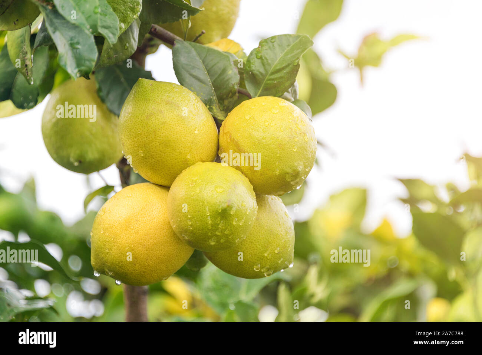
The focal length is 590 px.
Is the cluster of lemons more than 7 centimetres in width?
Yes
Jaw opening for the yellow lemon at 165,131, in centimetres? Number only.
6.6
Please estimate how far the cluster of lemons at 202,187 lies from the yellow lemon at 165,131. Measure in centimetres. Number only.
4.9
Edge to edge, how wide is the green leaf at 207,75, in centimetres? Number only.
3.8
